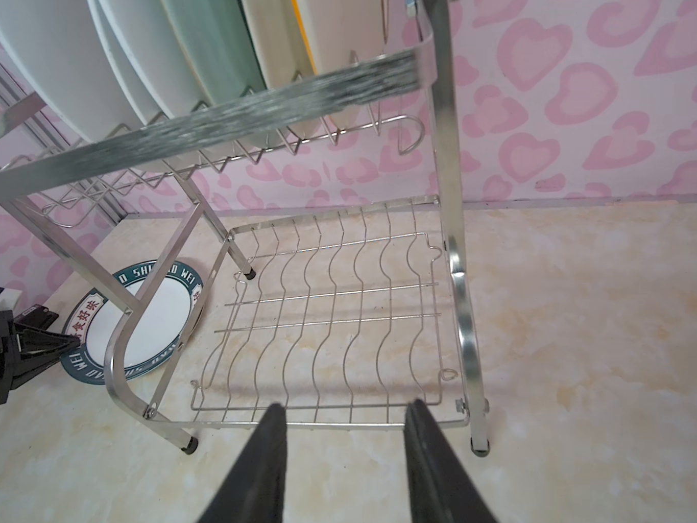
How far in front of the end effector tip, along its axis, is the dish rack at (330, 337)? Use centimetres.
26.3 centimetres more.
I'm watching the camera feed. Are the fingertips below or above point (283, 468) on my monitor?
In the photo, the fingertips are above point (283, 468).
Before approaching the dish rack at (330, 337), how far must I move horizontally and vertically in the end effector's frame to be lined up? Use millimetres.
You'd move 12 millimetres to the left and 222 millimetres down.
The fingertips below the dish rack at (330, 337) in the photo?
Yes.
